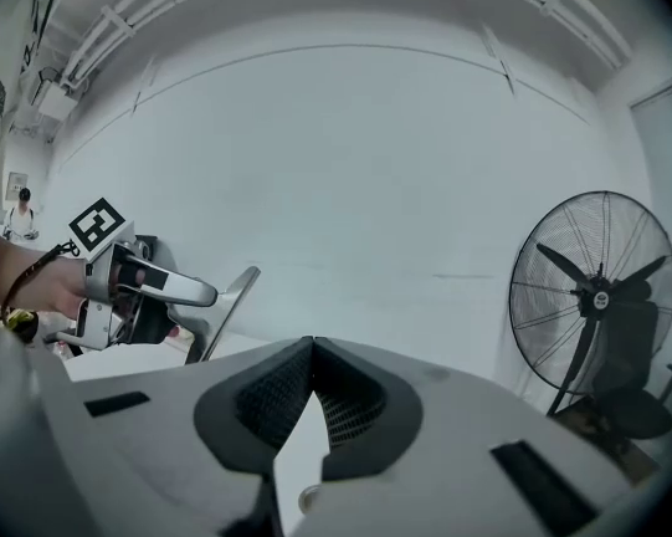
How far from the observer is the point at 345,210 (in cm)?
67.9

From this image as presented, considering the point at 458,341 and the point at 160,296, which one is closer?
the point at 160,296

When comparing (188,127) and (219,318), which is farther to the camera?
(188,127)

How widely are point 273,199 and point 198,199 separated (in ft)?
1.30

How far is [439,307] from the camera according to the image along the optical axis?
2.332 feet

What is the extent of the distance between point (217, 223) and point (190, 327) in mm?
687

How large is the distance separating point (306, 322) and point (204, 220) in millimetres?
643

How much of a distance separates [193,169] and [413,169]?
0.99 meters

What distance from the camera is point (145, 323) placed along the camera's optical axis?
156 mm

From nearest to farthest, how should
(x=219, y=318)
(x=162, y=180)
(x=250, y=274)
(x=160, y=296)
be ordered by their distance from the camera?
(x=160, y=296)
(x=219, y=318)
(x=250, y=274)
(x=162, y=180)

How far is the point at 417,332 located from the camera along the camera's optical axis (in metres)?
0.73

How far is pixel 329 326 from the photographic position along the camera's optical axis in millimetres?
739

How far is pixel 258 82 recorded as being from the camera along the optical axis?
0.60m

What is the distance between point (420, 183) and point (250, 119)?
2.570 ft

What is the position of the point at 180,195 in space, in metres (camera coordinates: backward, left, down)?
(-0.698, 0.761, -0.349)

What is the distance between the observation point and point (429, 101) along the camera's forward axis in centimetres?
59.5

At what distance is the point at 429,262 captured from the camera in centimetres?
69.0

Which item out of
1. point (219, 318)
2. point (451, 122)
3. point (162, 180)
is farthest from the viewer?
point (162, 180)

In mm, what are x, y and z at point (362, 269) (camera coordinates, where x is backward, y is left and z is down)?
(-705, -98, 3)

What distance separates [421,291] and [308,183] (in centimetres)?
60.3

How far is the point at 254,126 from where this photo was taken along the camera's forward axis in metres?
0.64

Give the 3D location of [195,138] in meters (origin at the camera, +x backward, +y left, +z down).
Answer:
(-0.654, 0.694, -0.647)
